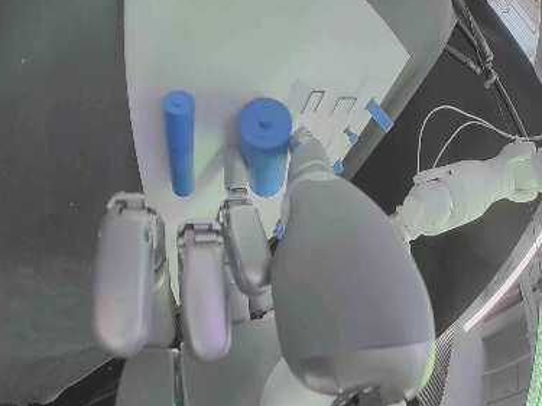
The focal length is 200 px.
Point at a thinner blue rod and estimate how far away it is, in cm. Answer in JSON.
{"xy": [178, 140], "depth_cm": 7.8}
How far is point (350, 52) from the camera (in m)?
0.143
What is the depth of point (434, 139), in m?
0.573
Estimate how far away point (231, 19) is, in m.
0.069
